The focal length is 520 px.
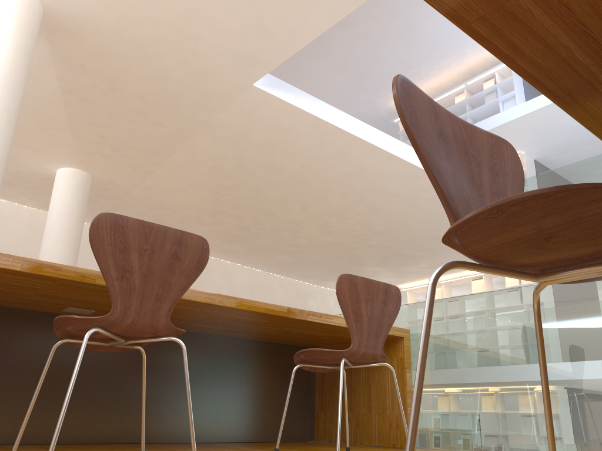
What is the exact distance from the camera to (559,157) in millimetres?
9615

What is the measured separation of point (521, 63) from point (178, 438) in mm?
2513

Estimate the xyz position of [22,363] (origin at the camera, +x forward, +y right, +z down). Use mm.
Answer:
(2260, -1209, 600)

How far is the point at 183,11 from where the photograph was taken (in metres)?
4.15

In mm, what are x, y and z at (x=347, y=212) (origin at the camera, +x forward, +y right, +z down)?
(7550, 677, -183)

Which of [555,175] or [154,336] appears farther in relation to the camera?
[555,175]

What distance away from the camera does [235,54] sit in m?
4.64

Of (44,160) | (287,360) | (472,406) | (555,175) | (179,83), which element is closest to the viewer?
(472,406)

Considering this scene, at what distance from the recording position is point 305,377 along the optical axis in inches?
127

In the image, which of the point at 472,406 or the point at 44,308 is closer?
the point at 44,308

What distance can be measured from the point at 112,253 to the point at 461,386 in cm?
191

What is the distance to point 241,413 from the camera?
2.89 m

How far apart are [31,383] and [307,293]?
28.5 feet

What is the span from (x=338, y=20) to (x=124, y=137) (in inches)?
114

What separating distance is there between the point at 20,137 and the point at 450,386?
17.7 ft

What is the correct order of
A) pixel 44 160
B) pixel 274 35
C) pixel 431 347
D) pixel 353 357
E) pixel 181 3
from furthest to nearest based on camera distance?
pixel 44 160 > pixel 274 35 > pixel 181 3 > pixel 431 347 > pixel 353 357

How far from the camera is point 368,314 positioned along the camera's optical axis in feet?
7.01

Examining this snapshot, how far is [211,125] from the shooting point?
18.6 ft

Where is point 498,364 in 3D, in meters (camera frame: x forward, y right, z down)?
(2.54, 0.96, 0.68)

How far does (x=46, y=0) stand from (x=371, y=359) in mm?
3704

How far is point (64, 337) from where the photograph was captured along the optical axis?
1.66 meters

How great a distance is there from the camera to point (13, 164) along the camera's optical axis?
6508 millimetres

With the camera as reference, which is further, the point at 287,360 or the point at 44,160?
the point at 44,160
